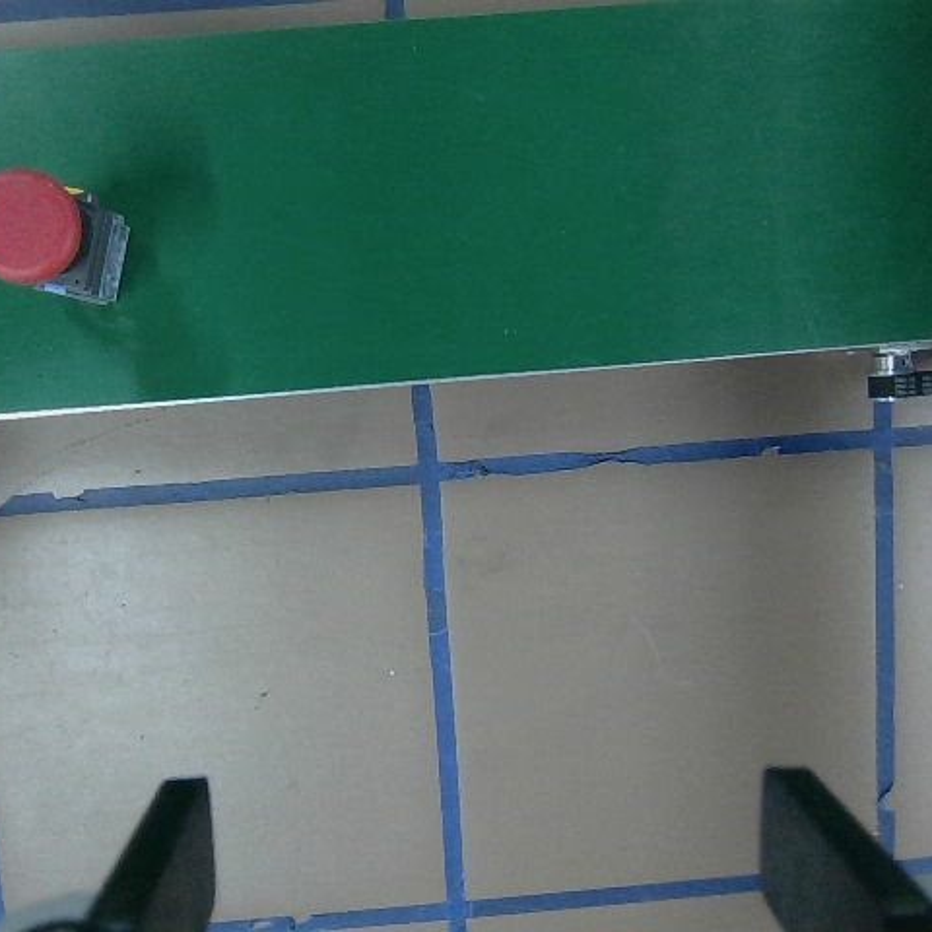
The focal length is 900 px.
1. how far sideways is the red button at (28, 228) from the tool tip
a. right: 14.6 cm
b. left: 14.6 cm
b. left: 14.6 cm
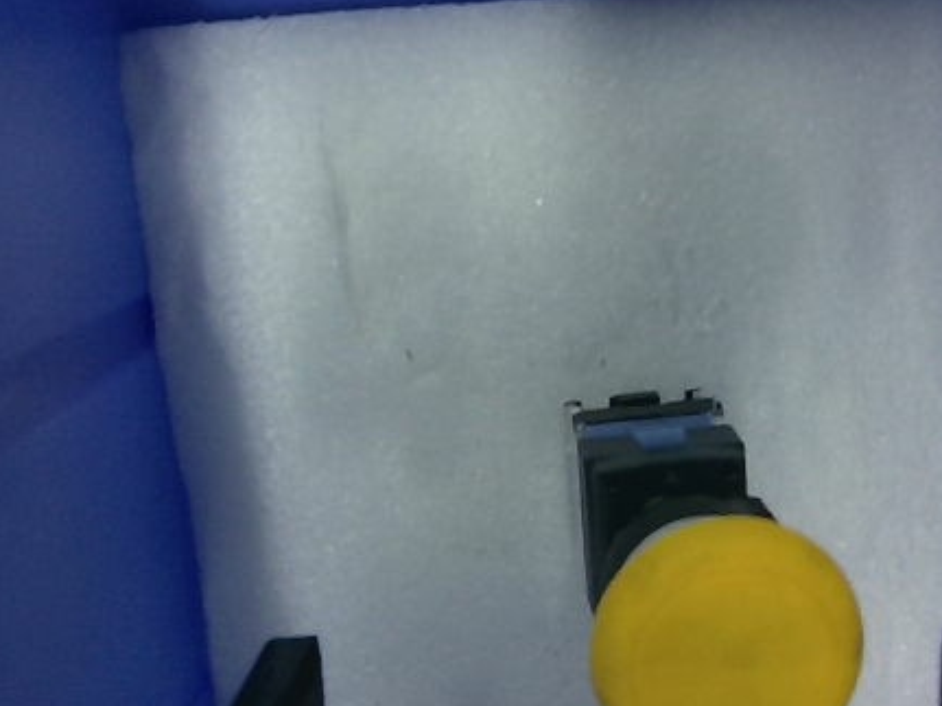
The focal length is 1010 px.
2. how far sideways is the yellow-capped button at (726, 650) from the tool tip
Right: 1.2 cm
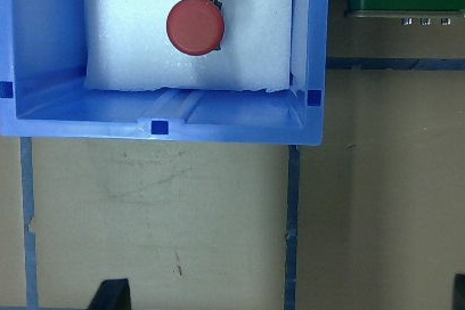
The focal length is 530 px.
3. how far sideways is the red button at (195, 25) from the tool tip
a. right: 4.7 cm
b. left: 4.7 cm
b. left: 4.7 cm
